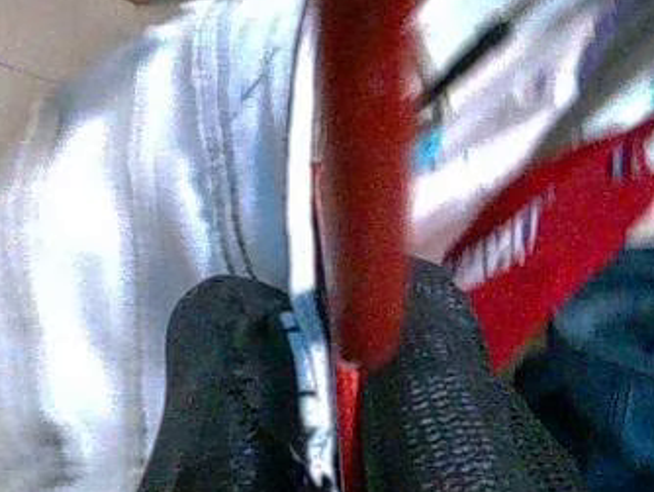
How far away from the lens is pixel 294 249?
87 mm

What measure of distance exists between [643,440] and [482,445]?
60.9cm

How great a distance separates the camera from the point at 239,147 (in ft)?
0.363

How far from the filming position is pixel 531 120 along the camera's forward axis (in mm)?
761

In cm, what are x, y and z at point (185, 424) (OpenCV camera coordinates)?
(-1.2, 1.5, 6.8)

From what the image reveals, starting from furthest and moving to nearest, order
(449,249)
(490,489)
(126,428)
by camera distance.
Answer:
(449,249) → (126,428) → (490,489)

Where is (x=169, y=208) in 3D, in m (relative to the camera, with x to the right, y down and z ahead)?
(-0.025, -0.006, 0.123)

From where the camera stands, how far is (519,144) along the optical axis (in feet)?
2.453

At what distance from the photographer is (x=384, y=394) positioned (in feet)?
0.222

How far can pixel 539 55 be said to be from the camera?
0.826 metres

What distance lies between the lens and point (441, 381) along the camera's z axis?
66mm

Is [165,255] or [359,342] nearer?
[359,342]

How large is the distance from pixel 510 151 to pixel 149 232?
26.05 inches

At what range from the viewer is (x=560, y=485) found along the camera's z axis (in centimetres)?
6.3

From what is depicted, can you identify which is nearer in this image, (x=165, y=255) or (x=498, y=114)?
(x=165, y=255)

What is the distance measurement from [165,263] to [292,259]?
3.9 centimetres
